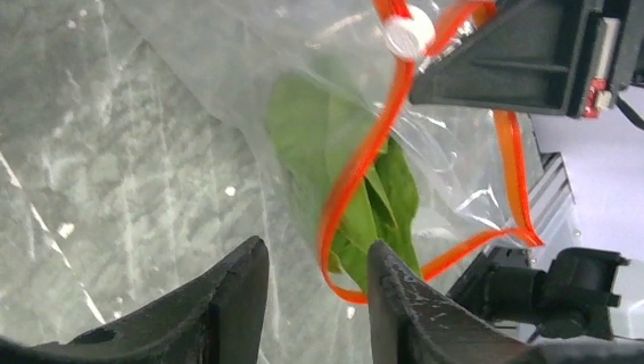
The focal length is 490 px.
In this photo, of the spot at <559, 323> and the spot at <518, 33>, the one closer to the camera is the spot at <518, 33>.
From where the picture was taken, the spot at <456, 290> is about 54.3cm away.
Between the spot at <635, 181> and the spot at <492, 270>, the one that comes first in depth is the spot at <492, 270>.
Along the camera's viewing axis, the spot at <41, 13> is 28.5cm out.
